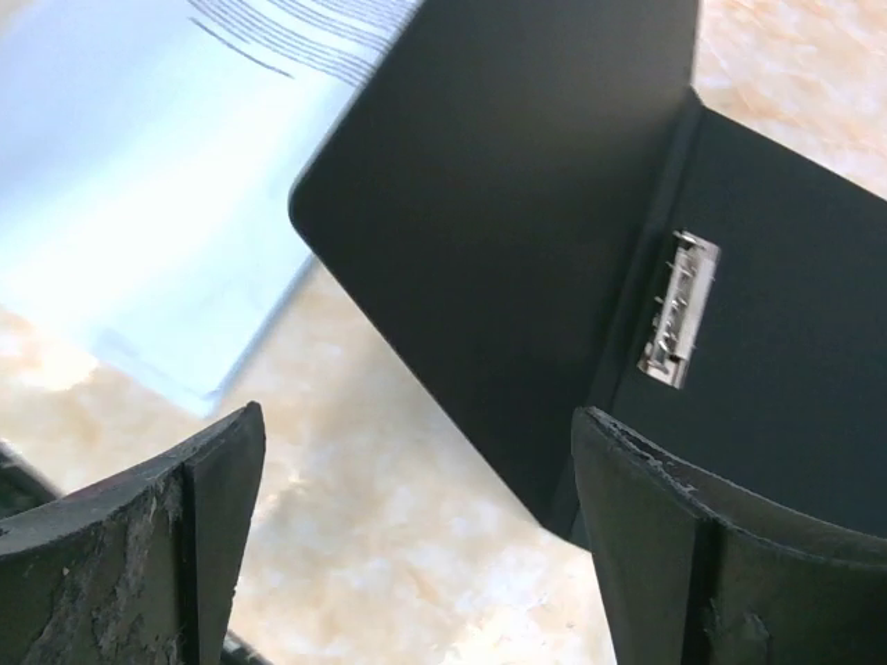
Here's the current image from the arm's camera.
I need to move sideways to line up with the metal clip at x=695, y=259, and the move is 16.6 centimetres to the right.
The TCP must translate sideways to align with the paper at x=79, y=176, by 17.8 centimetres to the left.
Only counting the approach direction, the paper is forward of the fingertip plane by 18.1 centimetres.
